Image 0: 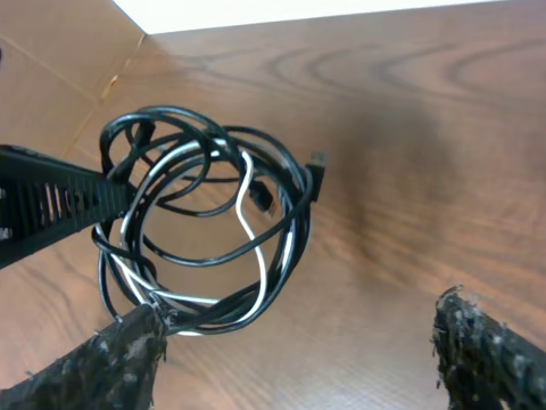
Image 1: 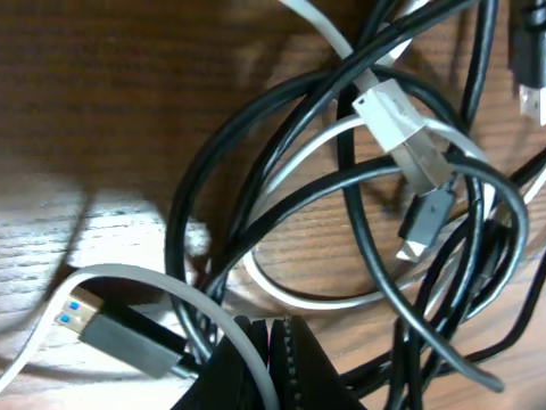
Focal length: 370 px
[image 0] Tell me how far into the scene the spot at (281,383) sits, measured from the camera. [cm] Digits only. 36.0
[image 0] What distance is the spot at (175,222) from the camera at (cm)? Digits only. 55.7
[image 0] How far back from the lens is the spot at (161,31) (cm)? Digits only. 90.6
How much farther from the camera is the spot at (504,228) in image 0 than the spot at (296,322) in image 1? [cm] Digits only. 21.9
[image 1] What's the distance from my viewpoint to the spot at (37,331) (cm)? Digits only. 10.3
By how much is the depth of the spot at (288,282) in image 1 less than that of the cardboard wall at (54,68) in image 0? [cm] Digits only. 70.9
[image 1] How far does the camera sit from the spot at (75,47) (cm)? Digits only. 7.8
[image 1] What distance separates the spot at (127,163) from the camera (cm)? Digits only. 9.3
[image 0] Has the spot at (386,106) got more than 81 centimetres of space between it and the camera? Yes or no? no
